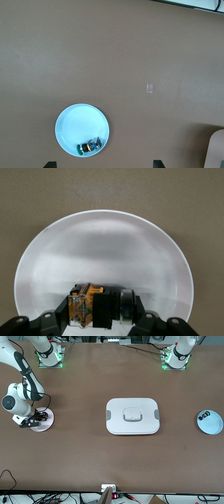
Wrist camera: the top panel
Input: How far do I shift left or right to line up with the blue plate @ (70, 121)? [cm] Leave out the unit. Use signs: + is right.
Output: -14.8
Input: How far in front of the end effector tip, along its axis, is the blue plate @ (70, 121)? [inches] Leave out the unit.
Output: 15.6
